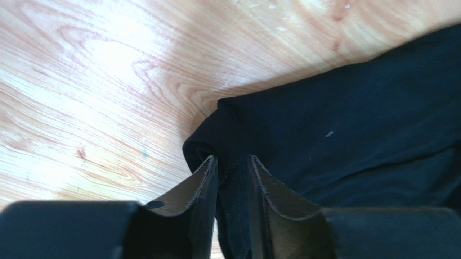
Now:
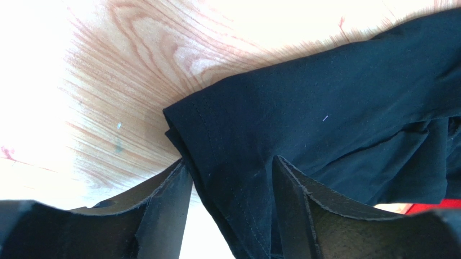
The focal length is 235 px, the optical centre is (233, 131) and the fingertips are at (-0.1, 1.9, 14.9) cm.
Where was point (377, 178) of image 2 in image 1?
[420, 198]
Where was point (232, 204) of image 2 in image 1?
[234, 204]
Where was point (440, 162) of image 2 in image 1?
out of view
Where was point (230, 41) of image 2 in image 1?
[222, 76]
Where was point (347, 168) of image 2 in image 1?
[370, 182]
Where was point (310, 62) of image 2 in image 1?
[295, 87]
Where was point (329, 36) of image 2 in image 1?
[323, 60]
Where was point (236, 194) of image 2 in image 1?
[239, 196]
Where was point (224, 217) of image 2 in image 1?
[224, 212]
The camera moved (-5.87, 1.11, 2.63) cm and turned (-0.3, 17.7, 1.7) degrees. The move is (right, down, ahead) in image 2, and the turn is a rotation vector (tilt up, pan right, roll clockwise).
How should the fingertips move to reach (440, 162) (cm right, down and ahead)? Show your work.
Match in image 1: out of view, so can't triangulate
Estimated depth ≈ 26.4 cm
Right of the camera ≈ 23.6 cm
Down from the camera ≈ 3.6 cm
Offset = (right, down, depth) - fingertips = (23.6, 3.6, 26.4) - (-0.1, 1.9, 14.9) = (23.7, 1.7, 11.5) cm
Between the fingers? no
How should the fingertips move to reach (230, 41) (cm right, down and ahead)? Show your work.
Match in image 1: (222, 76)
Lens distortion: small
With the camera's turn undone = (222, 76) rotated by (0.3, -17.7, -1.7) degrees = (144, 72)
Shift in x = 144 - 230 = -86 px
Pixels from centre = 144 - 233 = -89 px
Depth = (focal length · move right - pixels from centre · move ahead) / shift = (235 · (-5.87) - (-89) · 2.63) / (-86) = (-1379.45 - (-234.07)) / (-86) = -1145.38 / (-86) = 13.3 cm
Right of the camera = (x - centre x) · depth / focal length = (230 - 233) · 13.3 / 235 = -0.2 cm
Down from the camera = (y - centre y) · depth / focal length = (41 - 131) · 13.3 / 235 = -5.1 cm
Offset = (right, down, depth) - fingertips = (-0.2, -5.1, 13.3) - (-0.1, 1.9, 14.9) = (-0.1, -7.0, -1.6) cm
Between the fingers? no
